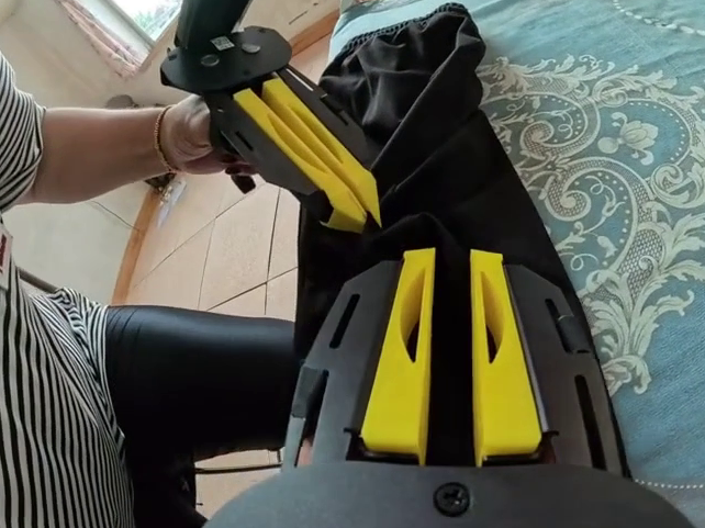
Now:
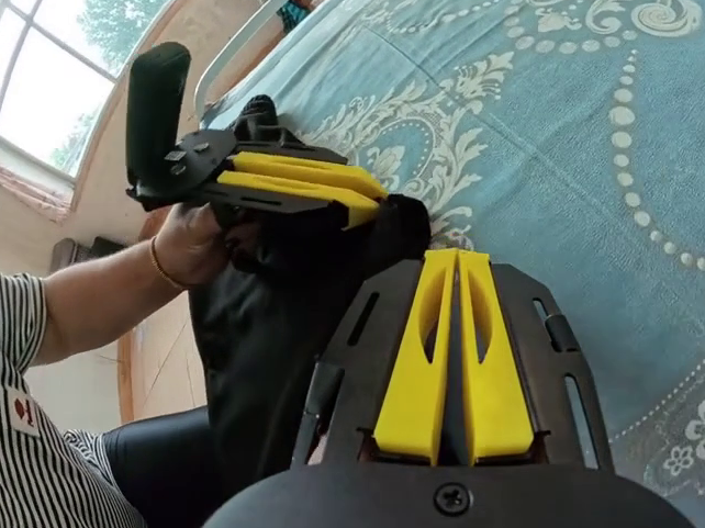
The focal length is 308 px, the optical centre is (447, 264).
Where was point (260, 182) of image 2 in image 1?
moved
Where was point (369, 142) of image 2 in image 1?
[613, 105]
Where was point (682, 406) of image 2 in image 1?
out of view
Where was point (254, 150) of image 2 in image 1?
moved
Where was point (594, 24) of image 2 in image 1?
out of view
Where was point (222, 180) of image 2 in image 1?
moved
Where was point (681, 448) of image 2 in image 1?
out of view
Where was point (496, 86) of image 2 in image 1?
out of view
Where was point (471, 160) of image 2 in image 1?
out of view
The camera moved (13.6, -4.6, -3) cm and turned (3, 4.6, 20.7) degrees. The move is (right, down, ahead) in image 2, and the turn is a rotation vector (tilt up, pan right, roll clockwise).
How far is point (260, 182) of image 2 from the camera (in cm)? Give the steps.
Match in image 1: it moved, so can't triangulate
Depth by eye ≈ 16.1 cm
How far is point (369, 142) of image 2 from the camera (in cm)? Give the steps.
Match in image 1: (613, 105)
Lens distortion: too large to triangulate
Depth by eye ≈ 25.9 cm
